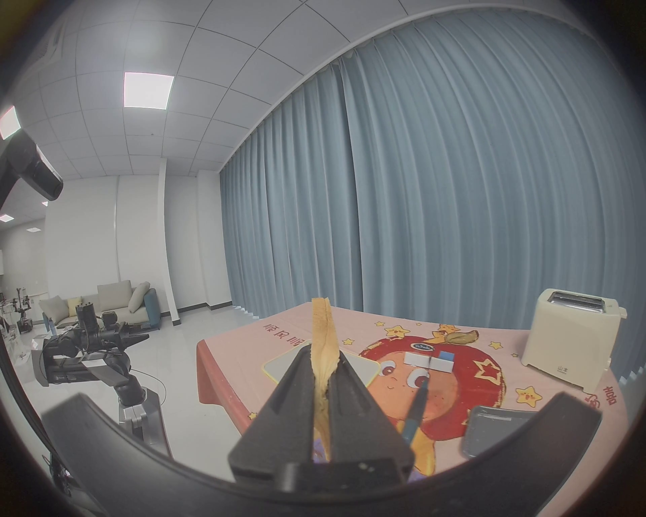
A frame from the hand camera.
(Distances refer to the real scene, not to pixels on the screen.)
If I drew a straight line from the point at (171, 249) to the point at (267, 305), how long would it be? Answer: ~2.40 m
need distance the point at (208, 297) to the point at (316, 244) Answer: ~2.84 m
What's the distance between the point at (241, 350) and the point at (348, 145)? Answer: ~1.44 m
